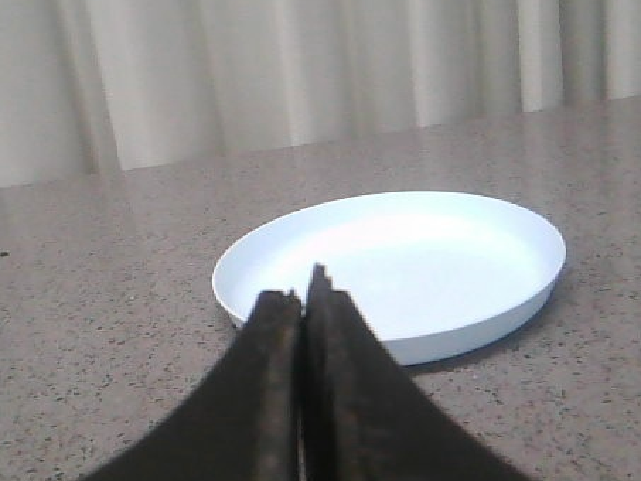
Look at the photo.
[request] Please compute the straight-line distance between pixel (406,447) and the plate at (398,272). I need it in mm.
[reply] 330 mm
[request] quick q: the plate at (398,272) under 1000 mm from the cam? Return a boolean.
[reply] True
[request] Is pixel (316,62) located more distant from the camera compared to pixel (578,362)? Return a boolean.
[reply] True
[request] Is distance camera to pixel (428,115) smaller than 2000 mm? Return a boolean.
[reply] True
